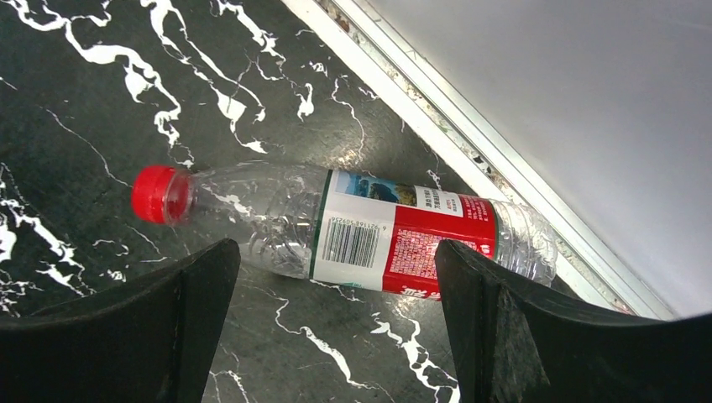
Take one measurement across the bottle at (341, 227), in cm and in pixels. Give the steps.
True span ≈ 22.3 cm
Edge pixels: (132, 194), (554, 261)
Apparent span = √((554 - 132)² + (261 - 194)²) = 427 px
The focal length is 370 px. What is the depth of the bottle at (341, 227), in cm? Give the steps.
Depth = focal length × true span / apparent span = 370 × 22.3 / 427 = 19.3 cm
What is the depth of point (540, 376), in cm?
6.9
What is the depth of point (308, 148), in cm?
23.6
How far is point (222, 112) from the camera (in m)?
0.233
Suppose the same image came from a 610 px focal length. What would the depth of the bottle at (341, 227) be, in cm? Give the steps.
Depth = focal length × true span / apparent span = 610 × 22.3 / 427 = 31.9 cm
